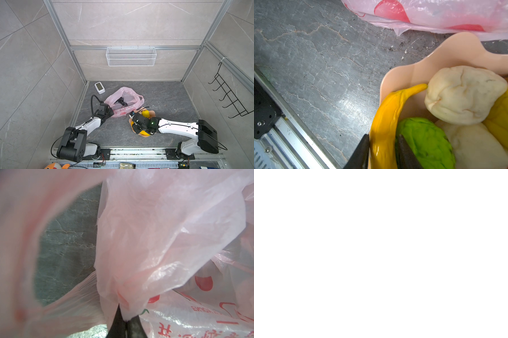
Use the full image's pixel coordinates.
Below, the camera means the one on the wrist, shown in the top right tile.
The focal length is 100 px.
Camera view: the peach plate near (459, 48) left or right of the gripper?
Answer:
right
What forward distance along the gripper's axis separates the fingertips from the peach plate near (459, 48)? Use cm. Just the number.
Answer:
6.1
